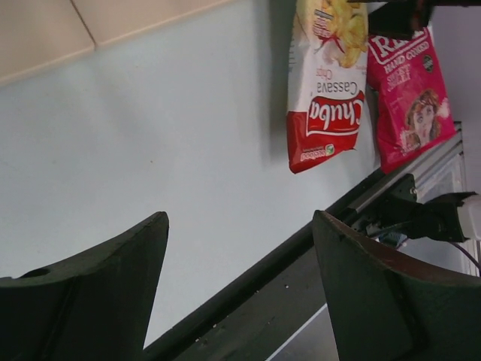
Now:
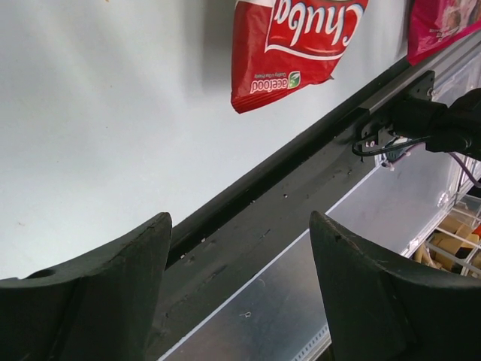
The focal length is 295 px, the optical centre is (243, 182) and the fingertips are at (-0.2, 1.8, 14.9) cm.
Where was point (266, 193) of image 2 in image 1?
[268, 284]
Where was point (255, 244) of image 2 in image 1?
[261, 331]
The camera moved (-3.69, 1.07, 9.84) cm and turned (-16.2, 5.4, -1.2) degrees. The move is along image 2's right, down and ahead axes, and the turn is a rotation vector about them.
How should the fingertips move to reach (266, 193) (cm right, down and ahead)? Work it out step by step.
Same point in image 1: (268, 284)
Lens distortion: small
Without the rotation = (268, 284) rotated by (16.2, -5.4, 1.2) degrees = (238, 197)
Shift in x = 238 - 266 = -28 px
Pixels from centre = 238 - 243 = -5 px
Depth = (focal length · move right - pixels from centre · move ahead) / shift = (295 · (-3.69) - (-5) · 9.84) / (-28) = (-1088.55 - (-49.2)) / (-28) = -1039.35 / (-28) = 37.1 cm
Right of the camera = (x - centre x) · depth / focal length = (266 - 243) · 37.1 / 295 = 2.9 cm
Down from the camera = (y - centre y) · depth / focal length = (193 - 182) · 37.1 / 295 = 1.4 cm
Offset = (right, down, depth) - fingertips = (2.9, 1.4, 37.1) - (-0.2, 1.8, 14.9) = (3.1, -0.4, 22.2) cm
Between the fingers? no
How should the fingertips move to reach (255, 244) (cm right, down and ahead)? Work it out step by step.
Same point in image 1: (261, 331)
Lens distortion: small
Without the rotation = (261, 331) rotated by (16.2, -5.4, 1.2) degrees = (231, 237)
Shift in x = 231 - 255 = -24 px
Pixels from centre = 231 - 243 = -12 px
Depth = (focal length · move right - pixels from centre · move ahead) / shift = (295 · (-3.69) - (-12) · 9.84) / (-24) = (-1088.55 - (-118.08)) / (-24) = -970.47 / (-24) = 40.4 cm
Right of the camera = (x - centre x) · depth / focal length = (255 - 243) · 40.4 / 295 = 1.6 cm
Down from the camera = (y - centre y) · depth / focal length = (244 - 182) · 40.4 / 295 = 8.5 cm
Offset = (right, down, depth) - fingertips = (1.6, 8.5, 40.4) - (-0.2, 1.8, 14.9) = (1.8, 6.7, 25.5) cm
Between the fingers? no
